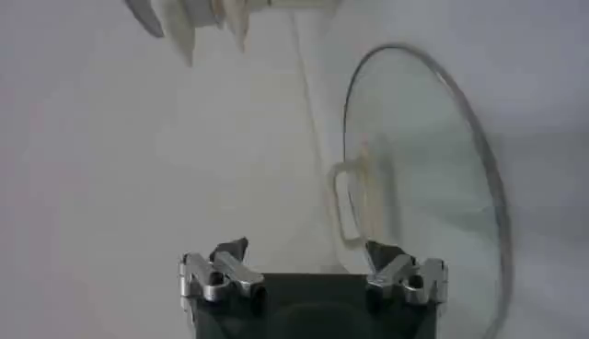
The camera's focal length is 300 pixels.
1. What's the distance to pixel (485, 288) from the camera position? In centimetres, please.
22.5 cm from the camera.
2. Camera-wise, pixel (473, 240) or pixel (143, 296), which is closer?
Looks like pixel (473, 240).
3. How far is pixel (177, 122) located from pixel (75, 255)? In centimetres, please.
Estimated: 34.1 cm.
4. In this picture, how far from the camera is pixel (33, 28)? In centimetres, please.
Roughly 56.6 cm.
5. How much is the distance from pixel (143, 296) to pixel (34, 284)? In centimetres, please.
The distance is about 21.3 cm.
